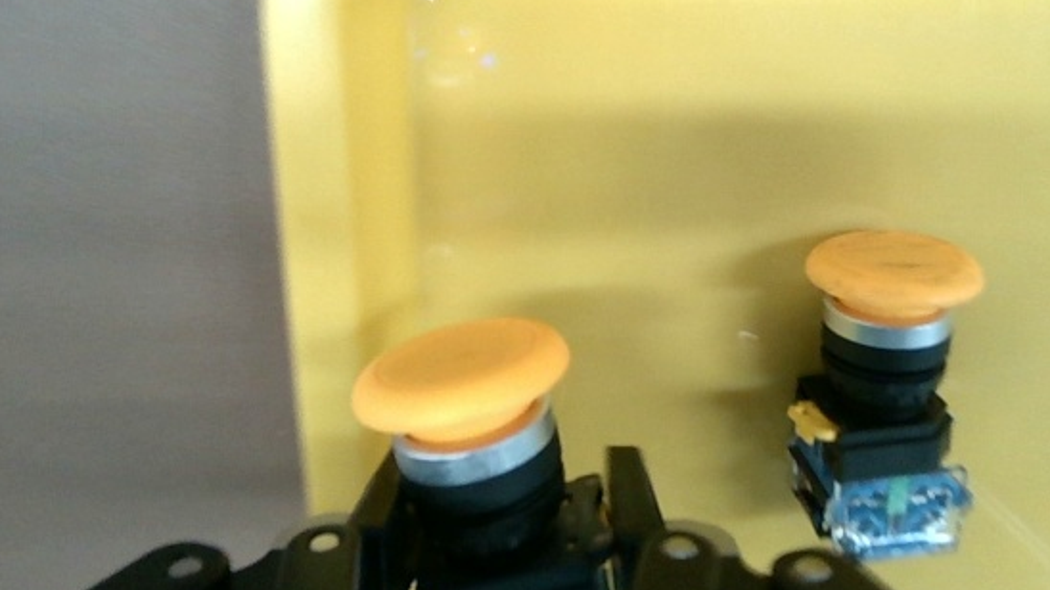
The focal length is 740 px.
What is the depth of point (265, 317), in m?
0.186
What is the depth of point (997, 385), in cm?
21.1
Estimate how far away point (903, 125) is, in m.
0.188
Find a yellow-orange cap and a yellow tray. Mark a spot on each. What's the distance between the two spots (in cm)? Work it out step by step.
Yellow-orange cap: pixel (458, 385), depth ≈ 12.8 cm
Yellow tray: pixel (591, 69), depth ≈ 17.7 cm
Offset in the image plane ≈ 6.9 cm
Depth offset = 17.7 − 12.8 = 4.9 cm
Distance = √(offset in the image plane² + depth offset²) = √(6.9² + 4.9²) = 8.5 cm
